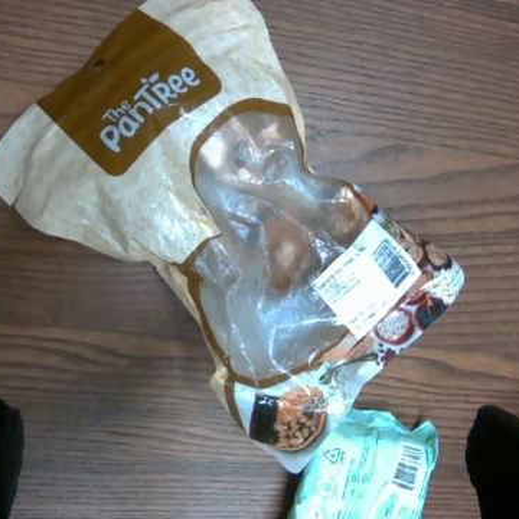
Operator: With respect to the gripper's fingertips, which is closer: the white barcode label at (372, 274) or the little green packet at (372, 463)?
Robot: white barcode label
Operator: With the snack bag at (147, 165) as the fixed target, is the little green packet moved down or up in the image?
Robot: up
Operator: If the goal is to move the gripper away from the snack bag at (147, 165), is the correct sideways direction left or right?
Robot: right
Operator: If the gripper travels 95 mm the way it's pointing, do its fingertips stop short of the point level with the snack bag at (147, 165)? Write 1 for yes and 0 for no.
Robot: 1
